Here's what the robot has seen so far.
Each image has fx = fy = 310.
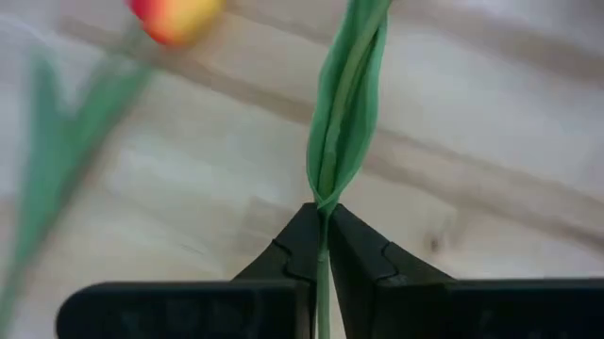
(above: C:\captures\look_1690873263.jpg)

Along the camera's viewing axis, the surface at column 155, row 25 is 6 inches out.
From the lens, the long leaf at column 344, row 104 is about 4 inches away.
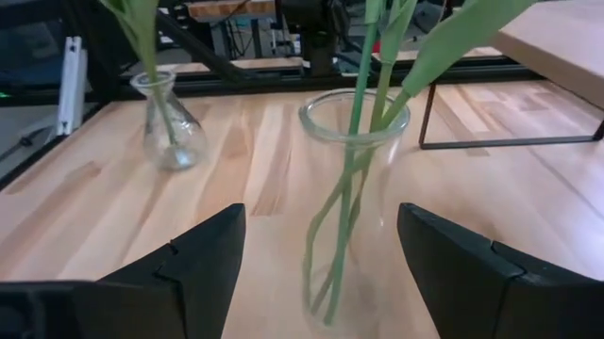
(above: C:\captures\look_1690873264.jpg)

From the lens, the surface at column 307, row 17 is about 17 inches away.
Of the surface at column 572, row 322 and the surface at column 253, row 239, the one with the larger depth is the surface at column 253, row 239.
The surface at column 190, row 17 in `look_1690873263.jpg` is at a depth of 6 inches.
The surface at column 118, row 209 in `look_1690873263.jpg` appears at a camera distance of 6 inches.
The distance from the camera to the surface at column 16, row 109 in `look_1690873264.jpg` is 20 inches.
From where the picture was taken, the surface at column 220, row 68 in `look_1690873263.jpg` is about 7 inches away.
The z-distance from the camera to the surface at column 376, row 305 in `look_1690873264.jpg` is 8 inches.
